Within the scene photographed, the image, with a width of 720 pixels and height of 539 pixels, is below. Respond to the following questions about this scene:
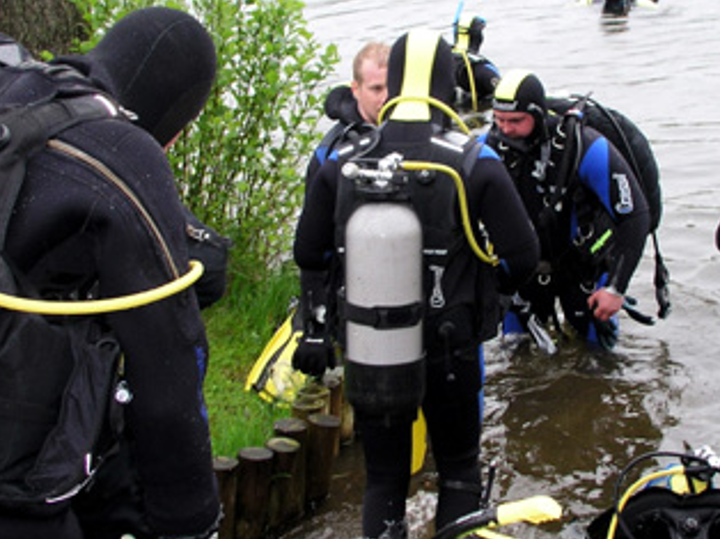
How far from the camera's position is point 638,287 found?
27.5ft

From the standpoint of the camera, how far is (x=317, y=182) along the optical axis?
457 cm

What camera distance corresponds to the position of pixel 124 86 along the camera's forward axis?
305cm

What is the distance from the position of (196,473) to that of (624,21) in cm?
1295

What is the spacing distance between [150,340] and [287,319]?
3403mm

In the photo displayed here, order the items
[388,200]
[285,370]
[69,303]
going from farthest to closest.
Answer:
[285,370] > [388,200] > [69,303]

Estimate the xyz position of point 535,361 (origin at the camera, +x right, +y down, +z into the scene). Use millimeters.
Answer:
(931, 487, 7100)

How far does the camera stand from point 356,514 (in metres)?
5.36

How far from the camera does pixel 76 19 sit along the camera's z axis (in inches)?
272

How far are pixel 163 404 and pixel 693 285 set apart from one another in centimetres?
604

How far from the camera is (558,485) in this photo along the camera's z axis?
19.1 feet

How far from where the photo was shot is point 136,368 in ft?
8.87

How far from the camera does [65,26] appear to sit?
22.5ft

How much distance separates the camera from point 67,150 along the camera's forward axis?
2.63 m

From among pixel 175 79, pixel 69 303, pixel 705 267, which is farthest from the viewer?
pixel 705 267

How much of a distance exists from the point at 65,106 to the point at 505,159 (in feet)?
12.5

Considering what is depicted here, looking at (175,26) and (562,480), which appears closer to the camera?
(175,26)

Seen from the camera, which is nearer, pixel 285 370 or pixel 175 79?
pixel 175 79

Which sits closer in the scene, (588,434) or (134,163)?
(134,163)

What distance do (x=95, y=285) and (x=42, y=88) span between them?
424 millimetres

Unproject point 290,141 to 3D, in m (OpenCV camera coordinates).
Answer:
(-0.36, -0.66, 6.96)

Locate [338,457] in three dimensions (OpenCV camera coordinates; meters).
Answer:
(-0.09, 0.82, 5.89)

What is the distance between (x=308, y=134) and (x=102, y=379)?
166 inches
